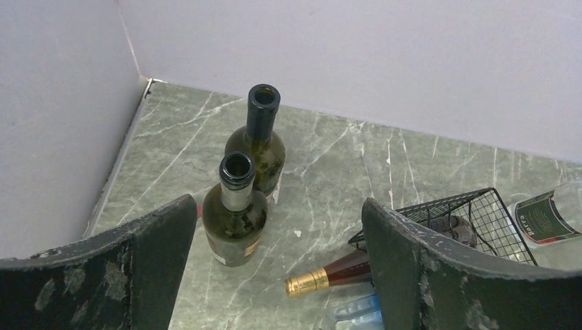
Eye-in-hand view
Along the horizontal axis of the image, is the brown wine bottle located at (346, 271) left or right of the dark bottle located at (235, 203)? right
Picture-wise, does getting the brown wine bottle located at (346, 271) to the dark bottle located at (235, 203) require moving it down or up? up
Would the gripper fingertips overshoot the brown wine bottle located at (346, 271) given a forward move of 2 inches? no
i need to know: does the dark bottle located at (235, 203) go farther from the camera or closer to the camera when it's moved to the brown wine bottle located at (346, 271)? farther
